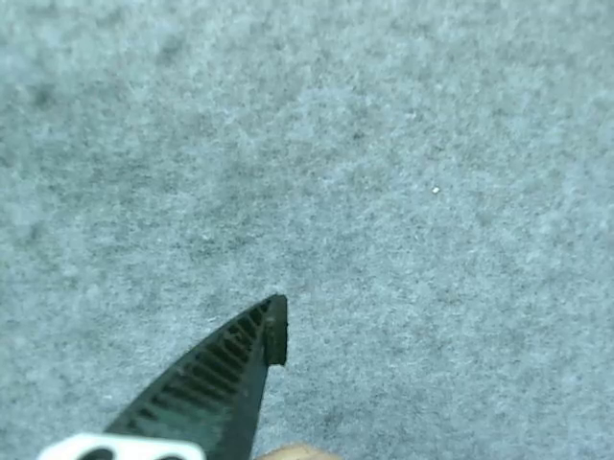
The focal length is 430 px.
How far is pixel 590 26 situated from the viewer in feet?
0.49

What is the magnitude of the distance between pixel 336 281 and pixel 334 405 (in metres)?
0.05

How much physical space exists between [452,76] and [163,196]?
0.354 ft

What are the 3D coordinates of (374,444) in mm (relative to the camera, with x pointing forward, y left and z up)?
(170, -22, -83)

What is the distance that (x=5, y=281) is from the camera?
0.15 m

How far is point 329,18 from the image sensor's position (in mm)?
143

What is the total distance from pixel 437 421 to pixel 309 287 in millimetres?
73

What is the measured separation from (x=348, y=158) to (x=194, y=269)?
0.223 ft

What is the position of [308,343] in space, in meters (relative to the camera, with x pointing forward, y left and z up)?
(0.163, 0.003, -0.042)

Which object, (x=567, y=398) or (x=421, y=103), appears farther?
(x=567, y=398)

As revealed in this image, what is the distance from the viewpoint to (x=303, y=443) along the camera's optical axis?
0.556ft

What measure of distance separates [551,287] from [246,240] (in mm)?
115

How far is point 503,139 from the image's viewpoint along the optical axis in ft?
0.50

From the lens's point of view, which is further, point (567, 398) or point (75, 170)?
point (567, 398)

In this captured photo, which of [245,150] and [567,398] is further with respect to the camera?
[567,398]

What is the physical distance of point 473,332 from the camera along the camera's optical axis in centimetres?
16.4

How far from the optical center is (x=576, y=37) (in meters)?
0.15

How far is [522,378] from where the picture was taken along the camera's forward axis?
168 millimetres

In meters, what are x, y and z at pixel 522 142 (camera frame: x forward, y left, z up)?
(0.154, -0.073, 0.032)

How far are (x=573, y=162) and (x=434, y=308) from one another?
0.07 meters

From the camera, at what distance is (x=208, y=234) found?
6.05 inches
